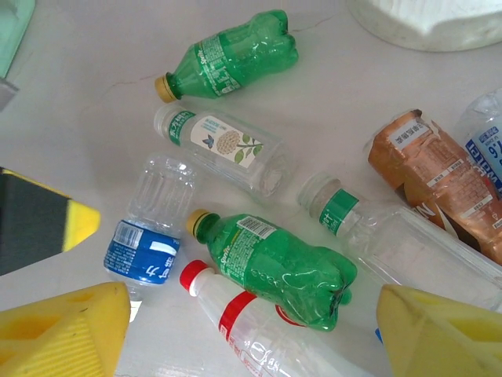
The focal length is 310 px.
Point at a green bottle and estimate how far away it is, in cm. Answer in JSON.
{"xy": [274, 263], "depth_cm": 23.4}
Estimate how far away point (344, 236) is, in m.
0.25
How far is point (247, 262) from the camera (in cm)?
24.2
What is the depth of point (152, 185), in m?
0.30
